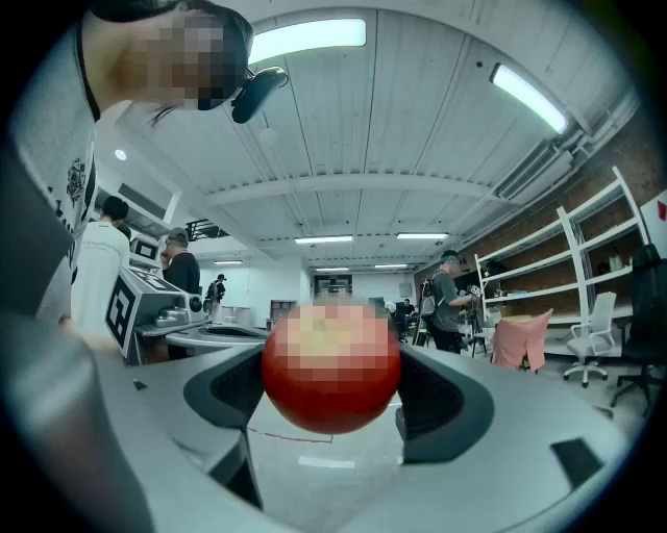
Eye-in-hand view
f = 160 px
[request] please estimate depth for the surface at (456, 209)
A. 4.0ft
B. 8.6ft
C. 18.4ft
[reply] B.
[request] Measured from the camera, is the surface at (338, 128) farther than the surface at (218, 217)?
A. Yes
B. No
[reply] B.
[request] Checking: how far is the surface at (365, 227) from my camera right now?
A. 18.7ft
B. 11.6ft
[reply] B.
[request] Let me know the depth of the surface at (286, 183).
A. 12.2ft
B. 6.7ft
[reply] B.
